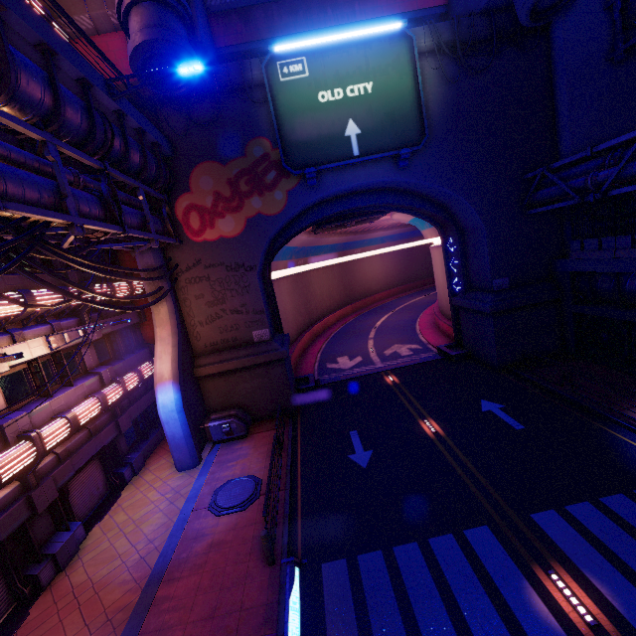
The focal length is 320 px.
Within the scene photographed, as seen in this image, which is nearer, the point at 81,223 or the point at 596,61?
the point at 81,223

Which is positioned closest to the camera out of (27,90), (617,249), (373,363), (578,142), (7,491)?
(27,90)

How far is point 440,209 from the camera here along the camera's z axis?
20.3 metres

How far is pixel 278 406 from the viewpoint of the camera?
1697cm

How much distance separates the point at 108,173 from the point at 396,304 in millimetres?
41234

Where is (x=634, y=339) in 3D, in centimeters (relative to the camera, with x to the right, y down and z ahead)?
(1520, 103, 1527)

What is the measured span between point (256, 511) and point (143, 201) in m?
13.3

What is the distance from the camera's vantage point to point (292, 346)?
29672mm

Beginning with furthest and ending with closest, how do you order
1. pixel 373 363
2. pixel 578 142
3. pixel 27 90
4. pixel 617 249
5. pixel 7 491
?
pixel 373 363 > pixel 578 142 > pixel 617 249 > pixel 7 491 > pixel 27 90

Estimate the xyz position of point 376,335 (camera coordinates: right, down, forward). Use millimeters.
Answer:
(5999, 1794, 32812)

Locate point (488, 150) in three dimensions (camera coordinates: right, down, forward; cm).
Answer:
(936, -920, 1747)

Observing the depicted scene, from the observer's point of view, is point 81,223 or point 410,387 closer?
point 81,223

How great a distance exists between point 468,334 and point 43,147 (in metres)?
22.8

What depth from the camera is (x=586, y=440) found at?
11.9 metres

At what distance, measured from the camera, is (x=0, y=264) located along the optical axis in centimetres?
1175

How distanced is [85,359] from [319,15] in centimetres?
2184

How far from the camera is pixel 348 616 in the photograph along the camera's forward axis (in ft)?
25.5

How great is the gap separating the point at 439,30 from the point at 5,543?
88.7ft

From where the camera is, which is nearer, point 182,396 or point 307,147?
point 182,396

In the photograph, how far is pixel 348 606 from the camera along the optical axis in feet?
26.2

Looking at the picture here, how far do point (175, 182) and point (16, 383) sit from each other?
11.4 m

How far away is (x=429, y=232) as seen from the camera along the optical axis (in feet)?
86.5

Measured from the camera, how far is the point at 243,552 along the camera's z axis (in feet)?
32.8
